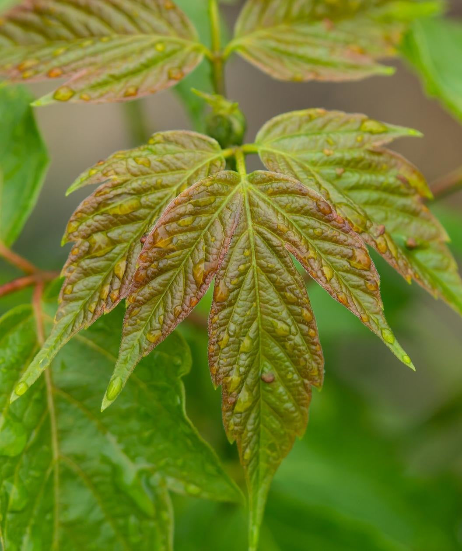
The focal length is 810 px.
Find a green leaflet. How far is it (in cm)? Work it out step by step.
Pixel: (120, 228)
Edges: (12, 397), (184, 130)
Size in pixels = sqrt((184 - 12)^2 + (397 - 130)^2) = 318 px
Physical size ≈ 4.8 cm
Distance from the camera = focal length * physical size / size in pixels = 810 * 4.8 / 318 = 12.2 cm
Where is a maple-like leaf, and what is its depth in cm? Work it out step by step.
Pixel: (251, 302)
Edges: (243, 172), (254, 544)
Size in pixels = sqrt((254 - 243)^2 + (544 - 172)^2) = 372 px
Physical size ≈ 5.6 cm
Distance from the camera = focal length * physical size / size in pixels = 810 * 5.6 / 372 = 12.2 cm
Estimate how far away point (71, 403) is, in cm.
13.9
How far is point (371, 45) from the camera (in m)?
0.161
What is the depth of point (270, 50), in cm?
15.7
